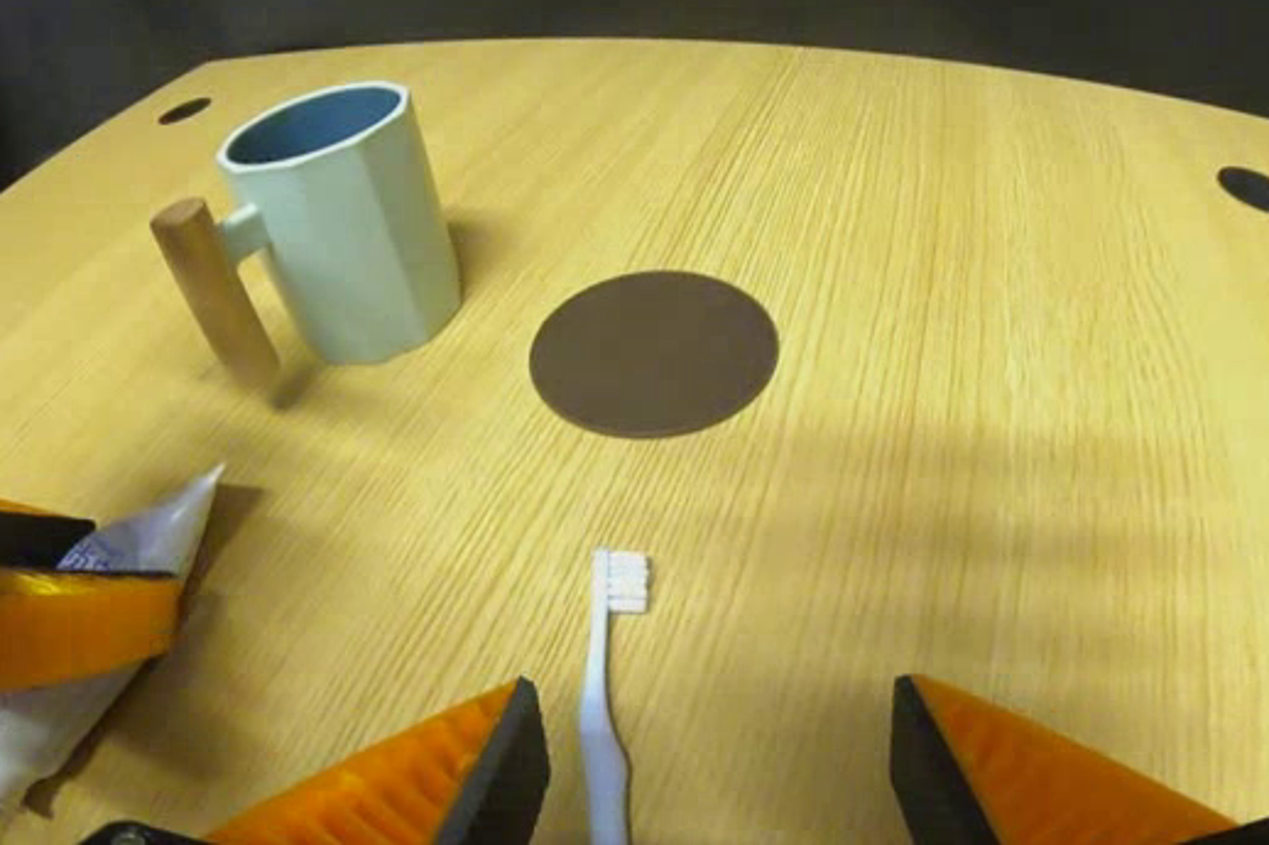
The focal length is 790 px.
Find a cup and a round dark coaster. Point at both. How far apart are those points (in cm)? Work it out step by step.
Cup: at (322, 160), depth ~ 22.5 cm
Round dark coaster: at (650, 356), depth ~ 28.0 cm
Gap in the image plane ~ 12.7 cm
Depth gap = 28.0 - 22.5 = 5.5 cm
Distance = sqrt(gap in the image plane**2 + depth gap**2) = sqrt(12.7**2 + 5.5**2) = 13.8 cm
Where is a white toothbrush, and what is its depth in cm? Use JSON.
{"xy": [616, 569], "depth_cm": 21.1}
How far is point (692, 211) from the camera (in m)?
0.356
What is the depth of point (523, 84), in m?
0.497
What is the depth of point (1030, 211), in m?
0.347
